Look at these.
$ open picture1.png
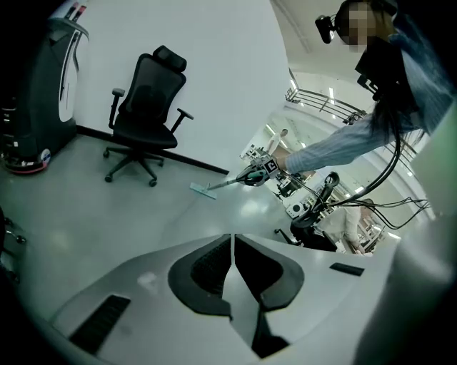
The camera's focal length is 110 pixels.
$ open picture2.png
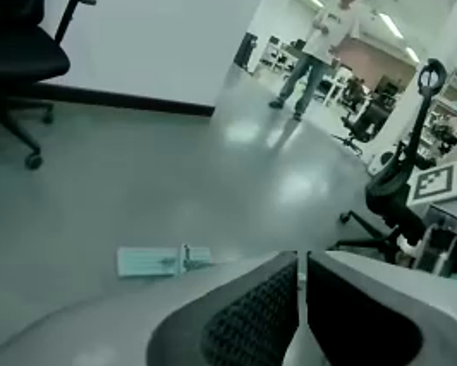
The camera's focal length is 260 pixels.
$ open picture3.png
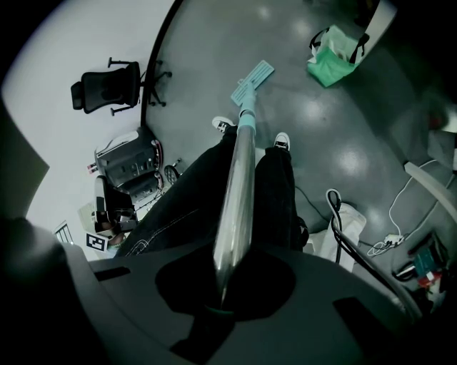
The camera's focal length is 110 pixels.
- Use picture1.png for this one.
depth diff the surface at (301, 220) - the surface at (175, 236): 17.5 inches
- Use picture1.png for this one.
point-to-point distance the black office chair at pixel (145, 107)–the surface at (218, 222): 55.1 inches
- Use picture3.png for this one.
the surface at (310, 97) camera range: 17.8 inches
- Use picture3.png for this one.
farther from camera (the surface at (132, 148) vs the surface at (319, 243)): the surface at (132, 148)
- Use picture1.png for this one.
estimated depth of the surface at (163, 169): 46.4 inches
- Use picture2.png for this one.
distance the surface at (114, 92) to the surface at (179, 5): 27.8 inches
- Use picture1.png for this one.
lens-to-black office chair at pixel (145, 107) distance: 29.9 inches
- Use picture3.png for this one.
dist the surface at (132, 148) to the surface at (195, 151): 46.2 inches
